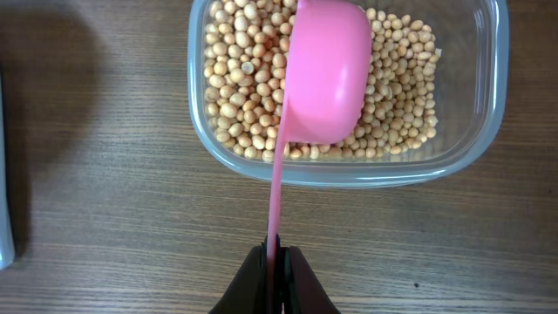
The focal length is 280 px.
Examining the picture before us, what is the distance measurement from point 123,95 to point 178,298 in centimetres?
16.5

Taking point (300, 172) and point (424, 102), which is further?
point (424, 102)

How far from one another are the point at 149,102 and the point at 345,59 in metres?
0.166

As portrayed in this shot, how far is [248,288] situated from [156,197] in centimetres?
17.8

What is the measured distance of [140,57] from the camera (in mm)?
215

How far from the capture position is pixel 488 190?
0.709 feet

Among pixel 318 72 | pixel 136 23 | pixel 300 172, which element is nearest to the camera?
pixel 318 72

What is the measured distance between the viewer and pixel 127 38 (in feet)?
0.703

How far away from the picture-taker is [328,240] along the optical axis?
22.0cm

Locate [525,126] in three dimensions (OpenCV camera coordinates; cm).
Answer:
(19.0, -2.3, 21.3)

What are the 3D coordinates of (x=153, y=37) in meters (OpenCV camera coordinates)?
(-0.094, -0.091, 0.214)

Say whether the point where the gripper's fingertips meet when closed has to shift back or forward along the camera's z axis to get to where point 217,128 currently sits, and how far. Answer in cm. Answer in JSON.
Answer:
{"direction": "forward", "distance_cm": 5.1}

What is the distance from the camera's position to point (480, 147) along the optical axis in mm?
141

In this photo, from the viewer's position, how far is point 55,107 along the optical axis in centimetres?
21.7

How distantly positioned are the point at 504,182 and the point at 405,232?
8.5 centimetres

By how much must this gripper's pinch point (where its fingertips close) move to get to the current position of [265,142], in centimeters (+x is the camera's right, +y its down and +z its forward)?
(-0.5, -4.2, 5.5)

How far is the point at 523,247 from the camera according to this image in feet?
0.714

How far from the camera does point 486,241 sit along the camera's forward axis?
0.715 ft

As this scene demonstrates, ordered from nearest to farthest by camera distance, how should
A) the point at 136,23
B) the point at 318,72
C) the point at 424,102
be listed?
the point at 318,72, the point at 424,102, the point at 136,23

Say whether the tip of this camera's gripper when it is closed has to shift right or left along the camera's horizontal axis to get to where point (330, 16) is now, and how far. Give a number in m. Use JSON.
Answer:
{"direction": "right", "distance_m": 0.021}

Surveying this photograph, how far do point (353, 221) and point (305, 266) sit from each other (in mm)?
152

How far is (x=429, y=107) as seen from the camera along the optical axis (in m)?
0.181

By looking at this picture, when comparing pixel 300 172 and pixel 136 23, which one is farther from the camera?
pixel 136 23

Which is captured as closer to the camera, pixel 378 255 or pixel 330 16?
pixel 330 16

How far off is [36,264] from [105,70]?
0.165m

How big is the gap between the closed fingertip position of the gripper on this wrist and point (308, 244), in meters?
0.132

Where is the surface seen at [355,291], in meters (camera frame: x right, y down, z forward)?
(0.062, 0.106, 0.221)
